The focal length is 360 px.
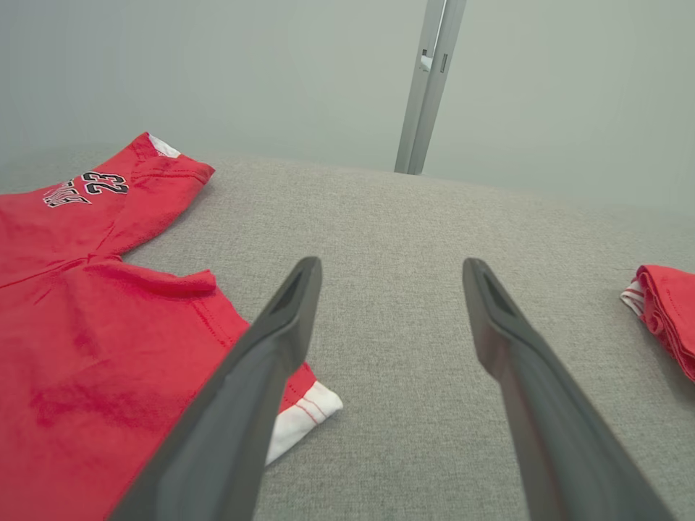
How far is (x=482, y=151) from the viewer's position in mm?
807

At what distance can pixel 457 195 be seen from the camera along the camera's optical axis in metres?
0.45

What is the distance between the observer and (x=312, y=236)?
0.32 meters

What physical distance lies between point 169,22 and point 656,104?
3.450 ft

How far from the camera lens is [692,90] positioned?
711 mm

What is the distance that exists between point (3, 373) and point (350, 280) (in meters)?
0.20

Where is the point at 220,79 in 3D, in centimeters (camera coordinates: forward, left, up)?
(69.6, 24.7, 35.5)

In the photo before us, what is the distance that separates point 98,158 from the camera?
418mm

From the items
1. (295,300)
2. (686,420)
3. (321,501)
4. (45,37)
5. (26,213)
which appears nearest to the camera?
(295,300)

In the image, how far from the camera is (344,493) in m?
0.17

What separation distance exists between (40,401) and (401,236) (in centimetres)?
26.9

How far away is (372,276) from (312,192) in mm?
150

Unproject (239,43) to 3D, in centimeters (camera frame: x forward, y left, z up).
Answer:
(66.0, 20.2, 40.8)

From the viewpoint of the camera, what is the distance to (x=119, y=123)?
74.3 centimetres

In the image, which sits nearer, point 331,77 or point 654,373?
point 654,373

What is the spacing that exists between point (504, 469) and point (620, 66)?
35.17 inches

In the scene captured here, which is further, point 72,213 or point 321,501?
point 72,213

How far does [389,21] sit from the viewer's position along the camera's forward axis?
638 mm

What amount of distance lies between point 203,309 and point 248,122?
616 mm

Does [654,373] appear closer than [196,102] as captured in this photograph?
Yes

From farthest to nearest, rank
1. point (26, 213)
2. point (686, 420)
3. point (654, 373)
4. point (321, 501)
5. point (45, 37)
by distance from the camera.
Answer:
point (45, 37)
point (26, 213)
point (654, 373)
point (686, 420)
point (321, 501)

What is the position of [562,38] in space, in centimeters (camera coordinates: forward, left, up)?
(65.9, -43.8, 45.6)

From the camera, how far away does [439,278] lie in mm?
291
